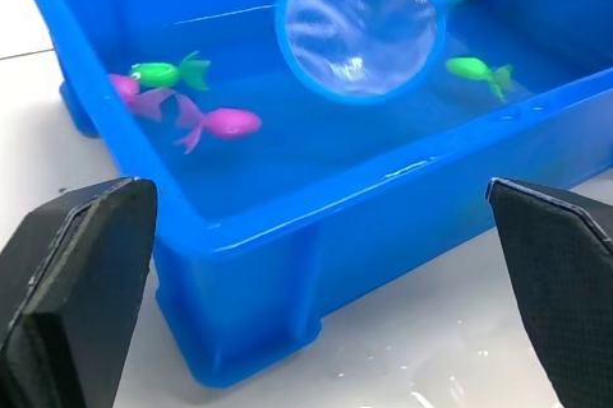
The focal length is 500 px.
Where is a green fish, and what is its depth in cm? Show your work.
Location: (170, 73)
Opposite edges: (132, 66), (205, 71)
Span in pixels = √((205 - 132)² + (71 - 66)²) = 73 px
Actual span ≈ 3.5 cm
Depth = focal length · actual span / span in pixels = 500 · 3.5 / 73 = 24.0 cm
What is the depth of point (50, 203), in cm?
7.6
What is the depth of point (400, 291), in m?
0.204
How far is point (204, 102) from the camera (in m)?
0.246
